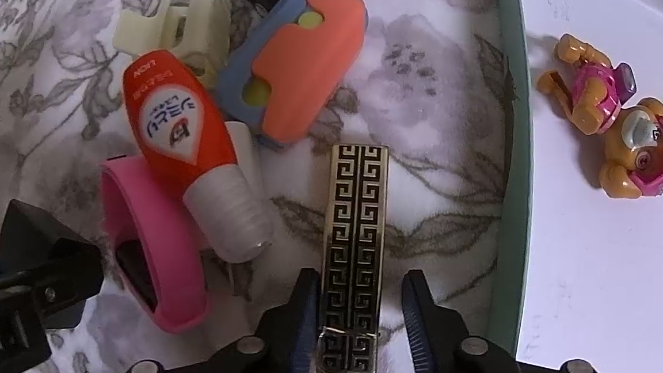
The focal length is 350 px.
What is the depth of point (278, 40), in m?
0.126
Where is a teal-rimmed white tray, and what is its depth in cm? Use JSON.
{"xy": [620, 279], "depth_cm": 12.3}
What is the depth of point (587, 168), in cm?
13.5
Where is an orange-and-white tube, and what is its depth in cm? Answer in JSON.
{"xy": [190, 137], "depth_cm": 9.1}
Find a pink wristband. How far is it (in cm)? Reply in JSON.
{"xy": [156, 241], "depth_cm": 8.9}
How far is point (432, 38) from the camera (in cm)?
15.2
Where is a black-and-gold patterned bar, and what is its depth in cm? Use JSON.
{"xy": [354, 255], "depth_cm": 11.6}
